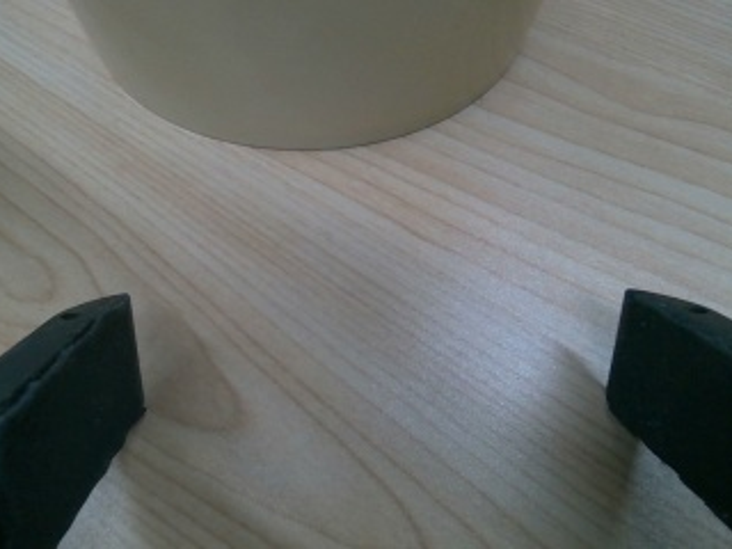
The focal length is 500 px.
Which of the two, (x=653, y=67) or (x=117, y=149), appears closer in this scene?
(x=117, y=149)

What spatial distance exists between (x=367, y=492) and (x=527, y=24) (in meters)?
0.121

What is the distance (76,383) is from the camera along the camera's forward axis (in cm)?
6.1

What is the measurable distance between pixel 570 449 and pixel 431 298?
0.127ft

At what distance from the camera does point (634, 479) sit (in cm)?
9.4

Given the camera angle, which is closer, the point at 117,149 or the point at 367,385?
the point at 367,385

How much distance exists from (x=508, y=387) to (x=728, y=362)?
4.0cm

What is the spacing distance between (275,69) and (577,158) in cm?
7.7

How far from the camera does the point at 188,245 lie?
4.33 inches

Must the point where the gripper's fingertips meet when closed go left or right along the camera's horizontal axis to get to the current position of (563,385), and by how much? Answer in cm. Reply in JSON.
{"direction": "right", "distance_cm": 3.8}

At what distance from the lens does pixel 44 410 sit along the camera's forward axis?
2.13 inches

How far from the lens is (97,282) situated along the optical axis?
104mm

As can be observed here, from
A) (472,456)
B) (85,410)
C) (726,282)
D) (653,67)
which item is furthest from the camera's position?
(653,67)

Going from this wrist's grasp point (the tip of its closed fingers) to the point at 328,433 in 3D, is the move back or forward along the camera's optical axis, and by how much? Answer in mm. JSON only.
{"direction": "back", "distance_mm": 19}

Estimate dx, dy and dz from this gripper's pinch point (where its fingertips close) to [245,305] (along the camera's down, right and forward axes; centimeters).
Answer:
(0.0, -2.6, -0.9)

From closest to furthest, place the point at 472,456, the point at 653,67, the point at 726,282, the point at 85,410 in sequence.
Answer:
the point at 85,410 → the point at 472,456 → the point at 726,282 → the point at 653,67

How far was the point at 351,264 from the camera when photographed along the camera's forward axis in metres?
0.110

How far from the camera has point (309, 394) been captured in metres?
0.097

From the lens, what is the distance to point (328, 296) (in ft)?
0.350

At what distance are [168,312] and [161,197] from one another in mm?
30

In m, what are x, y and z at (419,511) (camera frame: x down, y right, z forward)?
(0.042, 0.009, 0.089)

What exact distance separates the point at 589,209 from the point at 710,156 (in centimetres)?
3.8

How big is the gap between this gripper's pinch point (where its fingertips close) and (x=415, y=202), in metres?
0.027

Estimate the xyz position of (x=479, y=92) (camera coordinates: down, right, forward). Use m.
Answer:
(-0.048, 0.029, 0.133)

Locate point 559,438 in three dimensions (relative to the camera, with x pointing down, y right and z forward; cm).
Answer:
(3.1, 3.6, 9.6)

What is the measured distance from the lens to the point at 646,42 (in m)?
0.150
